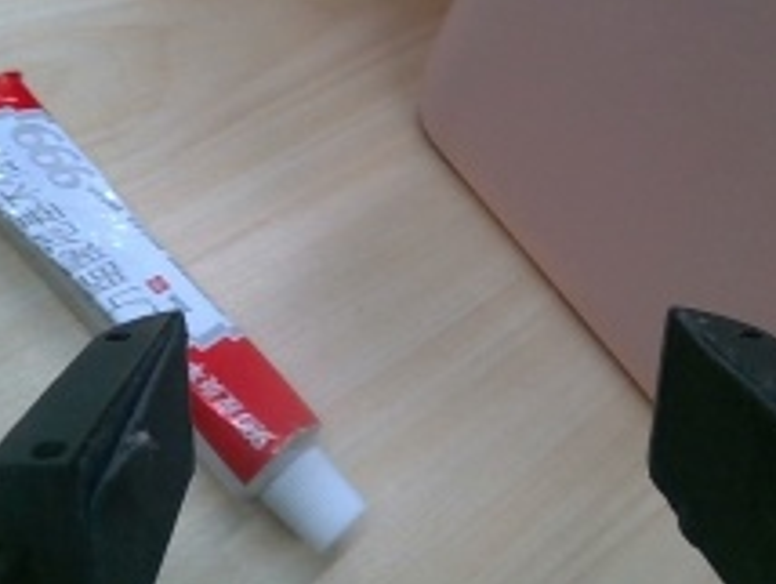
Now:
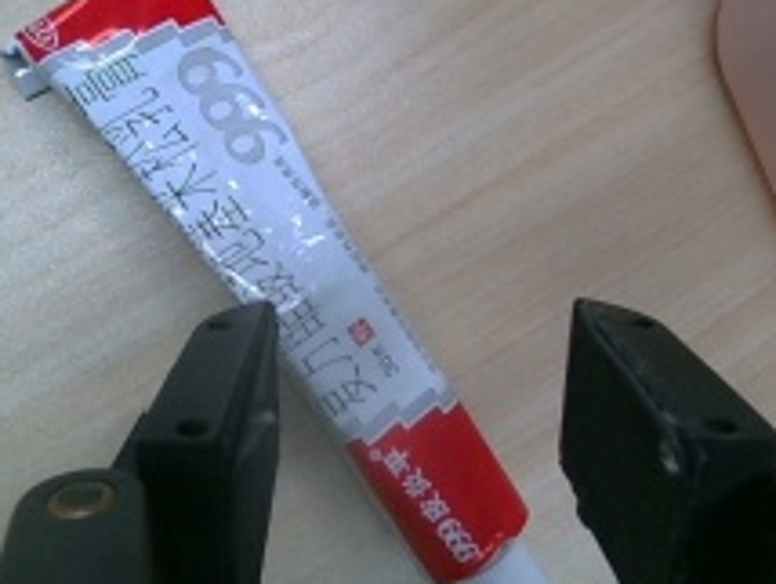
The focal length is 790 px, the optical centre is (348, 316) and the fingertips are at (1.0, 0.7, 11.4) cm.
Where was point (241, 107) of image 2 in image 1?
[61, 158]
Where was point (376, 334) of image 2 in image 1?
[171, 287]
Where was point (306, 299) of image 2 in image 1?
[113, 263]
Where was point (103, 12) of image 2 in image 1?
out of view
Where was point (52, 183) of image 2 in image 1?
out of view
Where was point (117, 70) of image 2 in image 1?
out of view
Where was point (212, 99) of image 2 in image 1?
[39, 152]
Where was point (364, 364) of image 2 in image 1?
[161, 305]
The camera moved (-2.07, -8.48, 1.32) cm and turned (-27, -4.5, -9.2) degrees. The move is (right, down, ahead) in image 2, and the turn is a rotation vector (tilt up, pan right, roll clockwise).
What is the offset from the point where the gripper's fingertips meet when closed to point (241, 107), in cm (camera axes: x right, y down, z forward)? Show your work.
In image 1: (61, 158)
Lens distortion: small
With the camera's turn undone = (61, 158) rotated by (27, 4.5, 9.2) degrees = (135, -350)
Shift in y = -350 - 107 = -457 px
Pixels from centre = -350 - 316 = -666 px
Depth = (focal length · move down - pixels from centre · move ahead) / shift = (790 · (-8.48) - (-666) · 1.32) / (-457) = (-6699.2 - (-879.12)) / (-457) = -5820.08 / (-457) = 12.7 cm
Right of the camera = (x - centre x) · depth / focal length = (241 - 348) · 12.7 / 790 = -1.7 cm
Down from the camera = (y - centre y) · depth / focal length = (107 - 316) · 12.7 / 790 = -3.4 cm
From the fingertips = (right, down, depth) - fingertips = (-1.7, -3.4, 12.7) - (1.0, 0.7, 11.4) = (-2.7, -4.1, 1.3) cm
Between the fingers? no
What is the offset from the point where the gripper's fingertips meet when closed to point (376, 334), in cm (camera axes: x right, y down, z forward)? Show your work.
In image 1: (171, 287)
Lens distortion: small
With the camera's turn undone = (171, 287) rotated by (27, 4.5, 9.2) degrees = (255, -147)
Shift in y = -147 - 334 = -481 px
Pixels from centre = -147 - 316 = -463 px
Depth = (focal length · move down - pixels from centre · move ahead) / shift = (790 · (-8.48) - (-463) · 1.32) / (-481) = (-6699.2 - (-611.16)) / (-481) = -6088.04 / (-481) = 12.7 cm
Right of the camera = (x - centre x) · depth / focal length = (376 - 348) · 12.7 / 790 = 0.5 cm
Down from the camera = (y - centre y) · depth / focal length = (334 - 316) · 12.7 / 790 = 0.3 cm
From the fingertips = (right, down, depth) - fingertips = (0.5, 0.3, 12.7) - (1.0, 0.7, 11.4) = (-0.5, -0.4, 1.3) cm
Between the fingers? maybe
